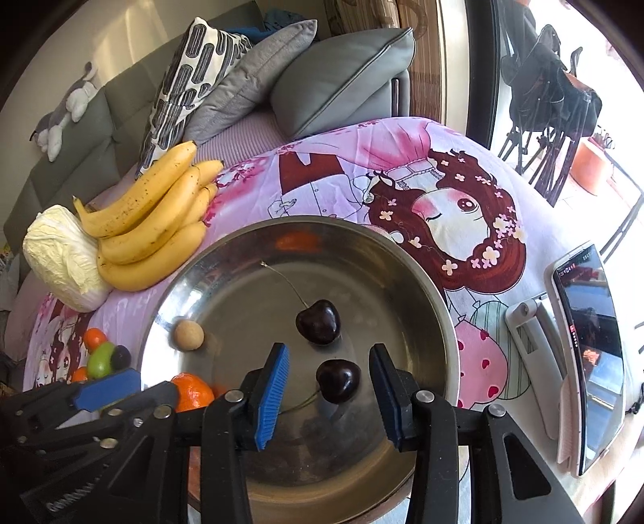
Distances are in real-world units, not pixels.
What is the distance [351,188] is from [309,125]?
0.672 feet

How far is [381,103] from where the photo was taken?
0.373 m

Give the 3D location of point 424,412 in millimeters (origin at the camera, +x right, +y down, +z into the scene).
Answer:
(32, 42, 69)

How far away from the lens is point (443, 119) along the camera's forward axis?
0.533m

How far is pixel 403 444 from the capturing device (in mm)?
64

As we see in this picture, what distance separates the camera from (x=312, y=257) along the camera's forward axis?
0.208m

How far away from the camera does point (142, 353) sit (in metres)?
0.161

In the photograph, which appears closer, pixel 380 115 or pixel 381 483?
pixel 381 483

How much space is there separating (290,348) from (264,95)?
554mm

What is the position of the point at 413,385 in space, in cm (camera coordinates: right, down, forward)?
(3.4, 3.9, 8.6)

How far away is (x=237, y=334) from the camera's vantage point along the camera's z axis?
0.633 ft

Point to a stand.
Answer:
(541, 366)

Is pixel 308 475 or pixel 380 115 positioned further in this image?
pixel 380 115

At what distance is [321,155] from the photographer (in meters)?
0.317

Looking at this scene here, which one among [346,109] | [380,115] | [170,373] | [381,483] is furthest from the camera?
[380,115]

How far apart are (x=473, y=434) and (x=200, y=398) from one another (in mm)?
160

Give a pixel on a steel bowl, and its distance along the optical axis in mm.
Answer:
(438,305), 138 mm

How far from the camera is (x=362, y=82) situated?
32.0cm

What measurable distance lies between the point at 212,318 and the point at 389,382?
0.172 metres
